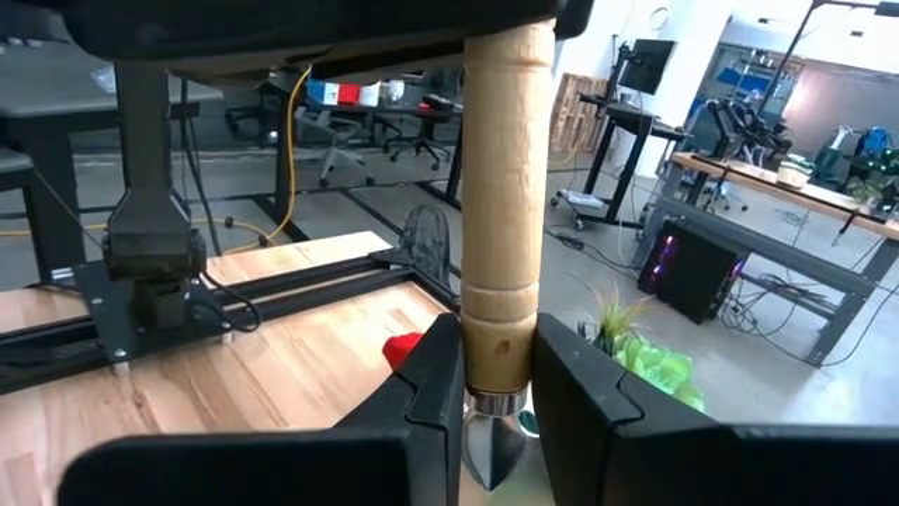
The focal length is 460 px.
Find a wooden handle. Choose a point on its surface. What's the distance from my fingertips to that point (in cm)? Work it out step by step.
Where the fingertips would meet: at (502, 331), depth ≈ 10.9 cm
Wooden handle: at (510, 55), depth ≈ 8.3 cm
Forward = object depth - fingertip depth = 8.3 - 10.9 = -2.6 cm
Right of the fingertips ≈ -0.1 cm
Down from the fingertips ≈ -5.5 cm
Total distance = √(forward² + right² + down²) = √((-2.6)² + (-0.1)² + (-5.5)²) = 6.1 cm
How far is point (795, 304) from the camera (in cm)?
317.4
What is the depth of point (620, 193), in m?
3.913
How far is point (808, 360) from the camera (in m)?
2.796
